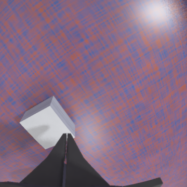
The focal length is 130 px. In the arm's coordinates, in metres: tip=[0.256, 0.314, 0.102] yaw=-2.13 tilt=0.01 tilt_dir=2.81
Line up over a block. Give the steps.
Block: at (48, 122)
Spot straight below the gripper: (69, 105)
Error right in the image: about -0.024 m
Error up in the image: about -0.008 m
Image right, in the arm's axes = (cos(yaw), sin(yaw)) = (cos(-2.13), sin(-2.13)) = (-0.531, -0.848)
Image up, in the arm's axes = (-sin(yaw), cos(yaw)) = (0.848, -0.531)
Move = error right * image right + error up * image up = -0.024 * (-0.531, -0.848) + (-0.008) * (0.848, -0.531) = (0.006, 0.025) m
New position = tip + move = (0.256, 0.314) + (0.006, 0.025) = (0.262, 0.339) m
Distance to move = sqrt(0.006^2 + 0.025^2) = 0.026 m
Lined up already (within 0.02 m)? 0.026 >= 0.02, so no
